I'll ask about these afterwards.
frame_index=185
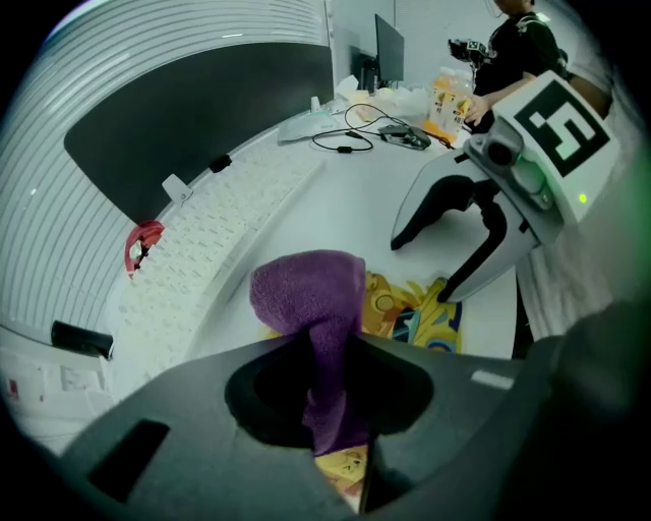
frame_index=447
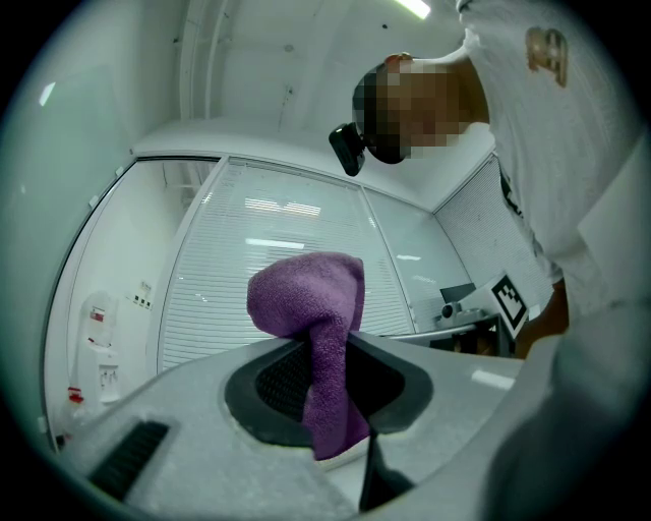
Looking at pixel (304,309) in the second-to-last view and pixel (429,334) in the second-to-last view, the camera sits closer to pixel (304,309) in the second-to-last view.
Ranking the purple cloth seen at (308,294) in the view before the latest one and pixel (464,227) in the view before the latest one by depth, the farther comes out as pixel (464,227) in the view before the latest one.
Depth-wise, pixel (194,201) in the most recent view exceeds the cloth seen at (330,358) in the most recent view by 61.1 centimeters.
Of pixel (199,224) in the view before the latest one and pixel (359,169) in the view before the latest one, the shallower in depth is pixel (199,224) in the view before the latest one.
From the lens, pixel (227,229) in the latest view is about 71.5 centimeters away.
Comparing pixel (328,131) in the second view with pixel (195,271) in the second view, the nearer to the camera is pixel (195,271) in the second view.
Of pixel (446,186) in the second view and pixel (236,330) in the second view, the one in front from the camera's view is pixel (236,330) in the second view.
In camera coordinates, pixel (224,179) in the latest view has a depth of 88.0 centimeters.
